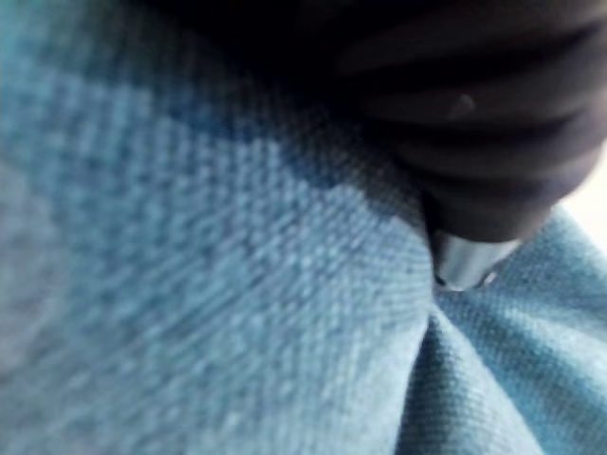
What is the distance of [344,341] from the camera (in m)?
0.05

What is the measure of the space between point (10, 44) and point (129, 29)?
0.01 meters

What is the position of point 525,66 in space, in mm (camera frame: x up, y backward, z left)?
(23, -38, -29)

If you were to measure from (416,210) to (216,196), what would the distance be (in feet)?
0.16

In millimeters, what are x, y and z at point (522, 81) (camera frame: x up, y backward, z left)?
(21, -39, -29)

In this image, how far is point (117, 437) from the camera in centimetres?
3.6

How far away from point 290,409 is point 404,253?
0.140ft

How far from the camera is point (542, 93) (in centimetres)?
4.0

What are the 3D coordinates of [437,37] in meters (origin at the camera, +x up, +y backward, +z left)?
(0.027, -0.039, -0.017)

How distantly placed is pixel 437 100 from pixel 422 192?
0.03 m

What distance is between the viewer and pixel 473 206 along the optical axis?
0.06m

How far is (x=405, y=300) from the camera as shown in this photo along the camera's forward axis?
7.7cm

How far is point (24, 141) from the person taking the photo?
3.4 centimetres

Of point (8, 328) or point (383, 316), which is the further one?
point (383, 316)

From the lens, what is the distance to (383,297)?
0.07 meters

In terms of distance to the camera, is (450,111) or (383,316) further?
(383,316)

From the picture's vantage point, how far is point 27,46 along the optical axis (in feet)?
0.11

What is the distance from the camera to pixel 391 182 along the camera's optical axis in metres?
0.06

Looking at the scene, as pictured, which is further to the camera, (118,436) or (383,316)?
(383,316)

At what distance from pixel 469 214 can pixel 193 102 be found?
0.06 metres

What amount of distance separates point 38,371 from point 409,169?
0.228ft
